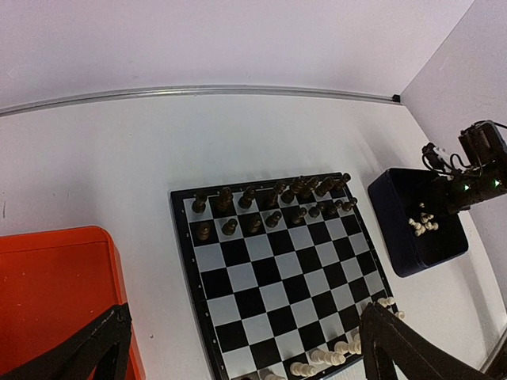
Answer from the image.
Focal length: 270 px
> Would the gripper have to move left or right to meet the orange tray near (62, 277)?
Options: right | left
left
> 0.06 m forward along the gripper axis — would that still leave it short of the orange tray?
Options: Yes | No
Yes
> Give the horizontal offset in the image from the fingertips to the board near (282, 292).
Options: 0.044 m left | 0.044 m right
0.044 m right
> Along the gripper's pointing direction, would the board lie beyond a 0.07 m advance?
Options: No | Yes
Yes
